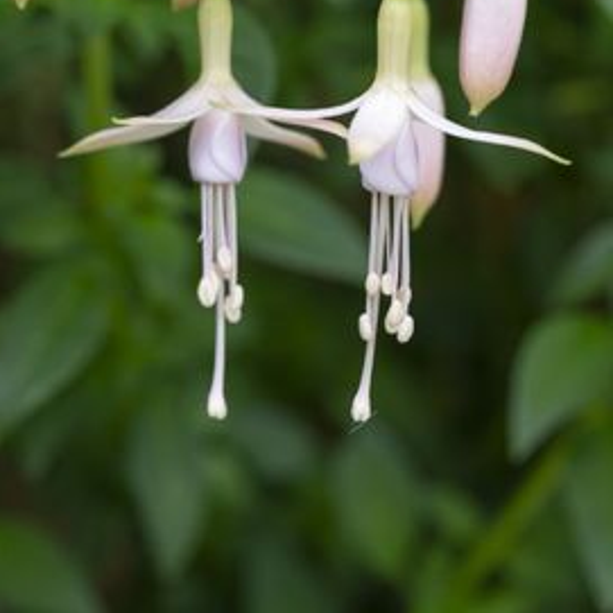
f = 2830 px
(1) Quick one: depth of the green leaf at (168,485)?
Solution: roughly 49.9 centimeters
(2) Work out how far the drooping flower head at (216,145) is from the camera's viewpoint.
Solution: roughly 34.0 centimeters
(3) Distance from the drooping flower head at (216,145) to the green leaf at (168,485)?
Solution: roughly 17.2 centimeters
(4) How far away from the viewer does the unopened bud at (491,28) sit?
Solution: roughly 32.7 centimeters
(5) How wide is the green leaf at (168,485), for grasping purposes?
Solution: roughly 1.3 centimeters
